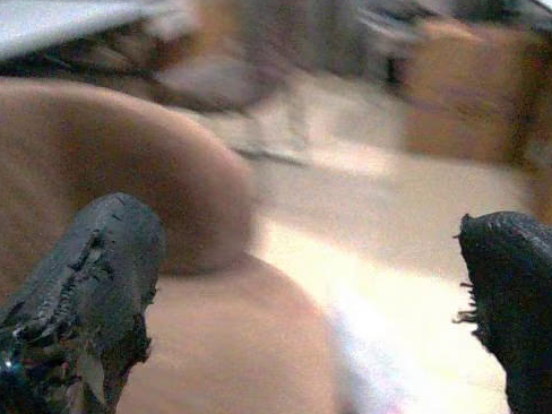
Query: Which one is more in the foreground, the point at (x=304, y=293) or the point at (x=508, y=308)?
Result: the point at (x=508, y=308)
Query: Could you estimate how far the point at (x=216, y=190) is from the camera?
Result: 763 mm
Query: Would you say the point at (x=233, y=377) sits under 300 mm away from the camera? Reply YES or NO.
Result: NO
